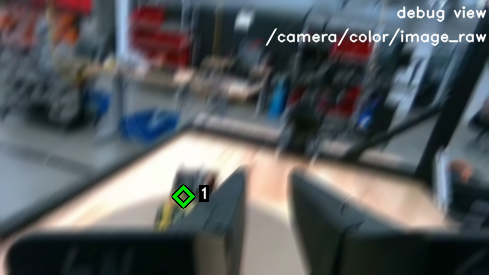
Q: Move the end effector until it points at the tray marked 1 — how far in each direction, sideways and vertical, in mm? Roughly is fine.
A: left 106 mm; down 153 mm
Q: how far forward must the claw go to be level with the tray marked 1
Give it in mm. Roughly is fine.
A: approx. 225 mm
